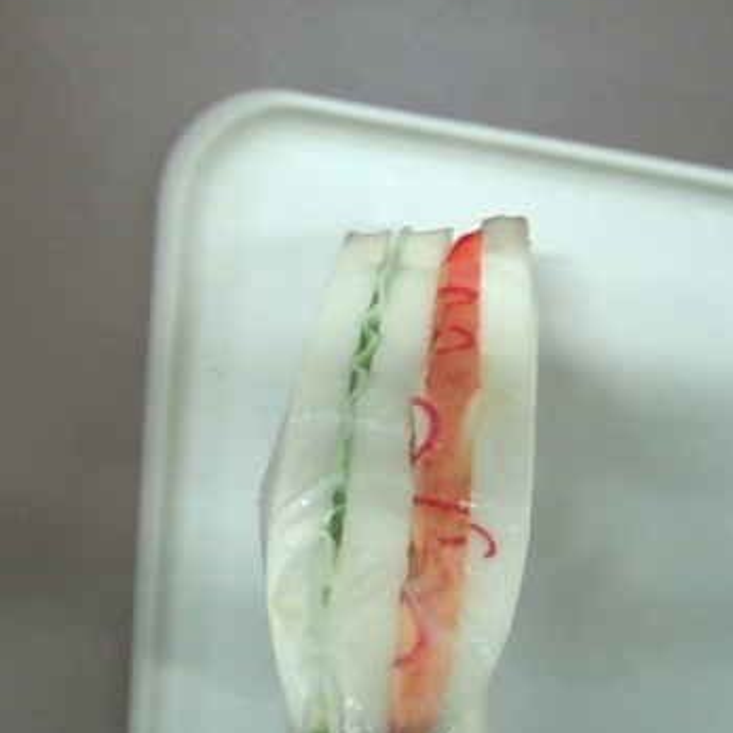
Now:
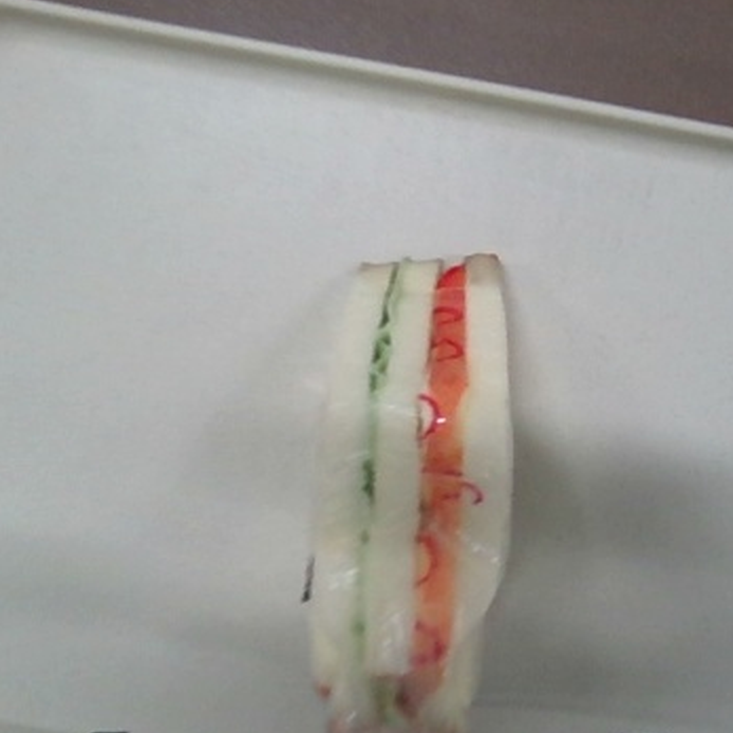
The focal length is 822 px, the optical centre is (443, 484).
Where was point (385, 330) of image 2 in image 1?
moved
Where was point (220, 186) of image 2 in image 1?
hidden
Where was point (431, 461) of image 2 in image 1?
moved
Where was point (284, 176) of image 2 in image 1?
[580, 289]
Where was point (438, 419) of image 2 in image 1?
moved
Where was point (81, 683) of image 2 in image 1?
out of view
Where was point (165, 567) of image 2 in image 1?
hidden
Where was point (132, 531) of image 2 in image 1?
hidden
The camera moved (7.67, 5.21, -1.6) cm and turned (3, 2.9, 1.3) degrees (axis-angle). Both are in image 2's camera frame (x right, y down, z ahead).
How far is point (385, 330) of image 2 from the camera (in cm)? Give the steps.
In image 1: it moved, so can't triangulate
Estimated depth ≈ 22.6 cm
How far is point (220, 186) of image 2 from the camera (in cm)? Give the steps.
In image 1: hidden, so can't triangulate
Estimated depth ≈ 25.8 cm
